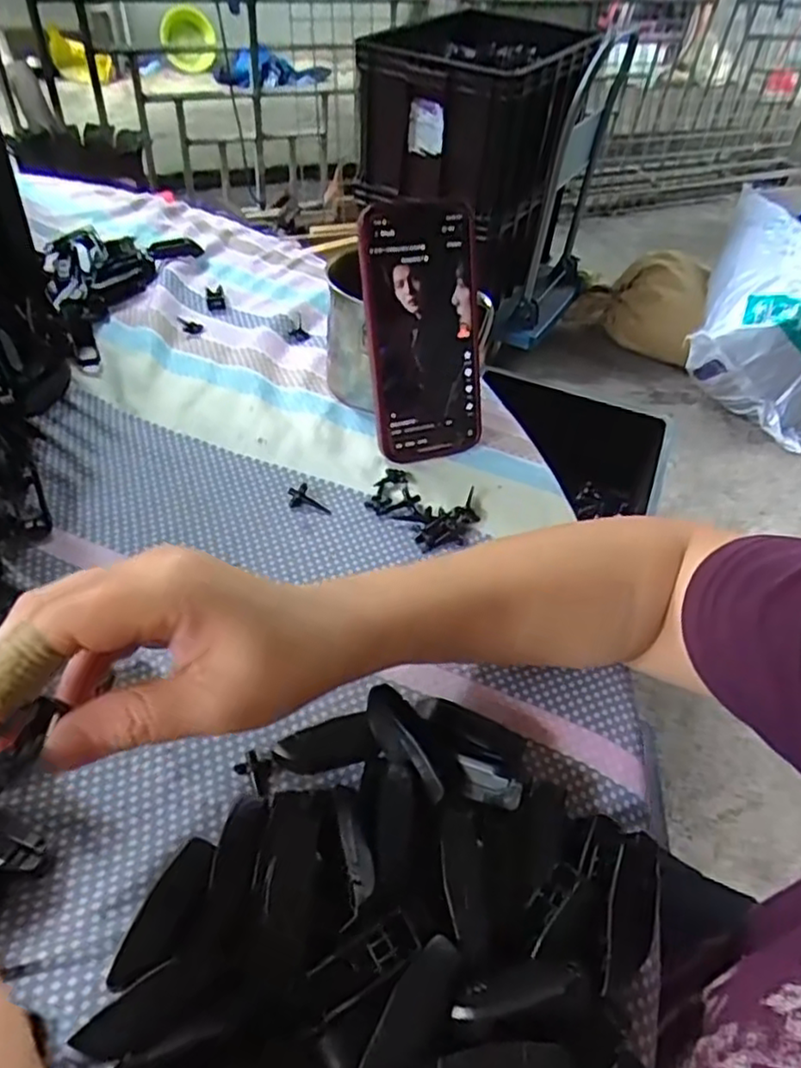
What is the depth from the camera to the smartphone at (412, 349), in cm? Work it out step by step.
Edge pixels: (413, 201), (427, 460)
Actual span parallel to the image plane ≈ 16.9 cm
Span in pixels = √((427 - 413)² + (460 - 201)²) = 259 px
Focal length ≈ 680 px
Distance = focal length × actual span / span in pixels = 680 × 16.9 / 259 = 44.4 cm
